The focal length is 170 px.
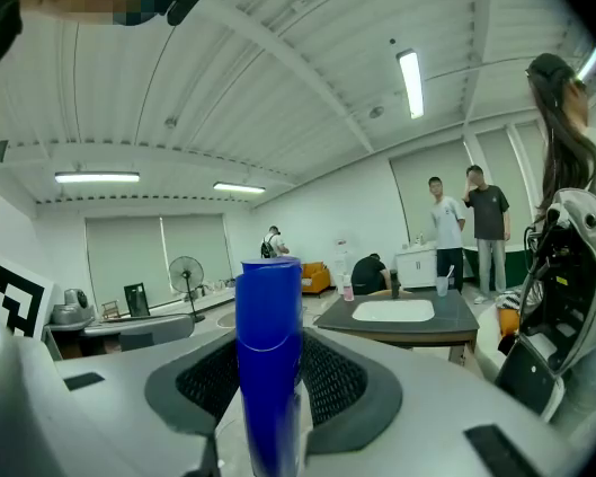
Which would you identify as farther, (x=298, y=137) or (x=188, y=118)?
(x=298, y=137)

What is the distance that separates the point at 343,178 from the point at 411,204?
1436 millimetres

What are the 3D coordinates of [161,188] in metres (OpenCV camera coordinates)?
(-2.649, -1.023, 2.672)

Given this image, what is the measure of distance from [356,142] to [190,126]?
2.642 metres

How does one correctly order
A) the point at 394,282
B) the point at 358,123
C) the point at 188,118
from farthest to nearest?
the point at 358,123, the point at 188,118, the point at 394,282

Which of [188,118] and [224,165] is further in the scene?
[224,165]

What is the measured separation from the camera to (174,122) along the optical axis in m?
1.383

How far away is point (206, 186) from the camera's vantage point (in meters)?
3.261

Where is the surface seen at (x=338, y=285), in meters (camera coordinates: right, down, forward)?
(0.834, 0.951, 3.357)

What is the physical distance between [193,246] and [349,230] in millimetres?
3639

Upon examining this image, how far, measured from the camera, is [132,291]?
6.861 ft

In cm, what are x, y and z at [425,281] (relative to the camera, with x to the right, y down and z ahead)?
(200.3, 63.8, 233.0)

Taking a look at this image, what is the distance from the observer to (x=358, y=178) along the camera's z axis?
3297 millimetres

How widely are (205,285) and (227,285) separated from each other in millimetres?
592

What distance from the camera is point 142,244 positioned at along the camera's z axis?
9.027 feet

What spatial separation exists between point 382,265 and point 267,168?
2.669 metres

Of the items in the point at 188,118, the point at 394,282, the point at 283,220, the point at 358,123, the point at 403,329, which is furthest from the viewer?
the point at 283,220

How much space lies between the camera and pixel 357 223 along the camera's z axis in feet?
11.109

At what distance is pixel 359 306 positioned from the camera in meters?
1.004

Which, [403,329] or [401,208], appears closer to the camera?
[403,329]

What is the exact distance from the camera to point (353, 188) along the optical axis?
132.94 inches

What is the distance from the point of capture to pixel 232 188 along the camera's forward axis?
2855 mm

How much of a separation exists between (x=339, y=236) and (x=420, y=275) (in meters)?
1.741
